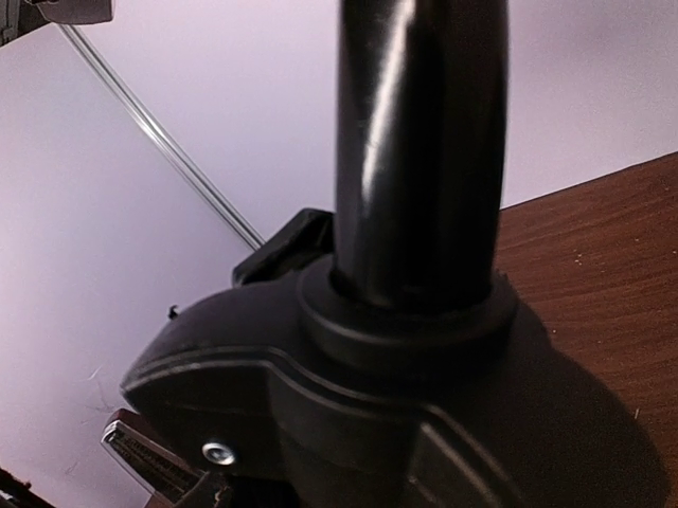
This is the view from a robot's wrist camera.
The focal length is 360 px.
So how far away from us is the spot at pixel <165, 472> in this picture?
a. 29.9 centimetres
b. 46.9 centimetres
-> a
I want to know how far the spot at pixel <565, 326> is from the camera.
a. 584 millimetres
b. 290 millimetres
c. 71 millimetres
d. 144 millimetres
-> b
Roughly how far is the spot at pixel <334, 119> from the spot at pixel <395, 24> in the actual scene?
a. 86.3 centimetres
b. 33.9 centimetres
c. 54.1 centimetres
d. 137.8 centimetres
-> c
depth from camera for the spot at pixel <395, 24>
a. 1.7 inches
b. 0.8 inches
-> a
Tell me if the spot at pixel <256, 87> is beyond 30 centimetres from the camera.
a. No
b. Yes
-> b
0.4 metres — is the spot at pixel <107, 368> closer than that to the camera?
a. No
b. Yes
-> a
